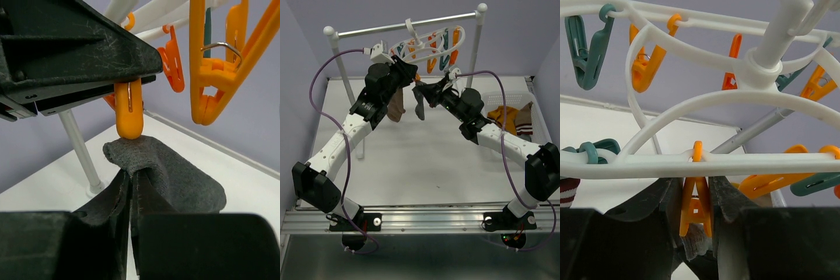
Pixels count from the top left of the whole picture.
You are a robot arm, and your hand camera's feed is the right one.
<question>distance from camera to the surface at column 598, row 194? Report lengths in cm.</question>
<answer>47.1 cm</answer>
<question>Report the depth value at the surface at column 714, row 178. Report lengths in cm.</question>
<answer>11.0 cm</answer>
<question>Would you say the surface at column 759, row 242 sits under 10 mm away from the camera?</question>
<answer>no</answer>
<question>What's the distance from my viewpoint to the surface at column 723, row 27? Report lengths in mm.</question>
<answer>187 mm</answer>
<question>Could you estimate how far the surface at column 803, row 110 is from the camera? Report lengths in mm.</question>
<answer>133 mm</answer>
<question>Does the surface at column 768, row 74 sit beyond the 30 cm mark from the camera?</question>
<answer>no</answer>
